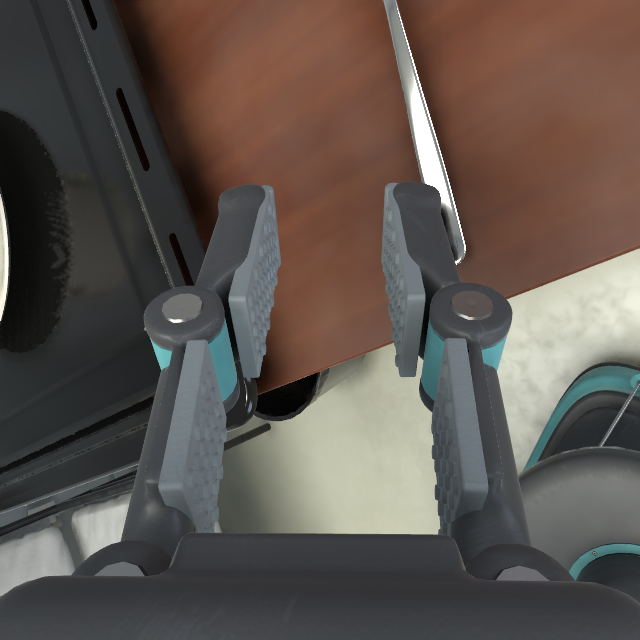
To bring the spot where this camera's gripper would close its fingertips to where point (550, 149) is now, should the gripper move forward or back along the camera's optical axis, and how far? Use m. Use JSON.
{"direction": "forward", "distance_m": 0.027}

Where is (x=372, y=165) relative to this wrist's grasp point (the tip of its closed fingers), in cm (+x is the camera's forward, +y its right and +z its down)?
(5.9, 1.6, -3.9)

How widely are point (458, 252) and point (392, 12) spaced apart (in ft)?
0.251

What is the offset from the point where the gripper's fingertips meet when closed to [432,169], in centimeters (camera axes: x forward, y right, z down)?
(4.2, 3.4, -3.3)

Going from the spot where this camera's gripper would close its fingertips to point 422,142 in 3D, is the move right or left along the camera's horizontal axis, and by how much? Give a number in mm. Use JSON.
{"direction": "right", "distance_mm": 30}

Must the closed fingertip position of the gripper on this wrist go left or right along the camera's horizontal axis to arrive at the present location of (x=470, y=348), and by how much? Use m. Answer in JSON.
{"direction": "right", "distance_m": 0.024}

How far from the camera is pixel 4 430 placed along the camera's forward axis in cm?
36.3

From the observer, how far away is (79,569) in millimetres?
69

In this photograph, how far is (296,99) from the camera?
208mm

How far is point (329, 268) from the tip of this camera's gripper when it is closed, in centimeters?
7.4

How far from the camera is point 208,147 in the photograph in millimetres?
235

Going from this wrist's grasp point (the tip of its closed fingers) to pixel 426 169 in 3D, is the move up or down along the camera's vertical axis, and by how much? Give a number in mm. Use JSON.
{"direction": "up", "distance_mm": 33}

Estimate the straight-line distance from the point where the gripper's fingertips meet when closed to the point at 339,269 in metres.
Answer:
0.072

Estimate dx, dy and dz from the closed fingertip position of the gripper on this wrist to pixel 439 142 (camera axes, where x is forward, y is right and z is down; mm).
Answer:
(44, 37, -43)

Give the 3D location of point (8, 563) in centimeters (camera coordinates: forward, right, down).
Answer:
(135.7, -76.7, 59.9)

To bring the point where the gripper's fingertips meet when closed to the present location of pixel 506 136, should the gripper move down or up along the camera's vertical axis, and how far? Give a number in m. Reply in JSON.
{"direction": "up", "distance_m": 0.041}

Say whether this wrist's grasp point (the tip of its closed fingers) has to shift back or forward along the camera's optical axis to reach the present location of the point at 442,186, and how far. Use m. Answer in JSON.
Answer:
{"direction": "forward", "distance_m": 0.042}

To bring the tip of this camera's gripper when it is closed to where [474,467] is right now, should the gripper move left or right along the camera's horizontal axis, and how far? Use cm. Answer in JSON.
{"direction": "right", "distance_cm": 2.0}
